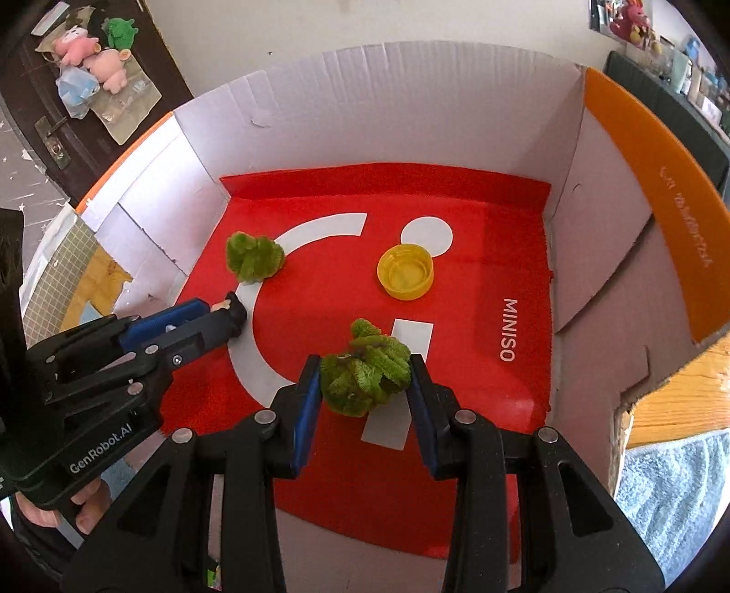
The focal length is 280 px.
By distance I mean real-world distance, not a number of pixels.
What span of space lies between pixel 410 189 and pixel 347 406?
142 mm

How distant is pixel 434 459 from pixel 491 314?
0.294ft

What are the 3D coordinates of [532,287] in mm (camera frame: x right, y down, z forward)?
(93, -2, 135)

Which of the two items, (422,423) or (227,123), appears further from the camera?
(227,123)

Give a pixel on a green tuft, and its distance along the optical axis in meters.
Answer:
(253, 257), 0.161 meters

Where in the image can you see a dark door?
(41, 114)

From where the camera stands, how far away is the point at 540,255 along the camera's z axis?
0.467 ft

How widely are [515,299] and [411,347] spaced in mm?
62

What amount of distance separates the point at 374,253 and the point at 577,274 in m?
0.12

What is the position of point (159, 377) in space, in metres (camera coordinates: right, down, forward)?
(-0.083, 0.035, 0.090)

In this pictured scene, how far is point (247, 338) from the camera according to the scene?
15.9 centimetres

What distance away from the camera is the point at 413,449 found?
110mm

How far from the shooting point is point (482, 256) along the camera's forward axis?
152 mm

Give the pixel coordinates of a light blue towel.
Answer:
[675,483]

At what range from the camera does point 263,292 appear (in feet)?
0.57

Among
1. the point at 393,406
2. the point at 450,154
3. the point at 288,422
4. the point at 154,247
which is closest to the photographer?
the point at 288,422

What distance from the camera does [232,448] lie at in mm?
61

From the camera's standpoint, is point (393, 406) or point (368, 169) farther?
point (368, 169)

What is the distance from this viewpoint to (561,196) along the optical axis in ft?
0.43

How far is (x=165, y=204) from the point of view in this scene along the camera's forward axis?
0.17m
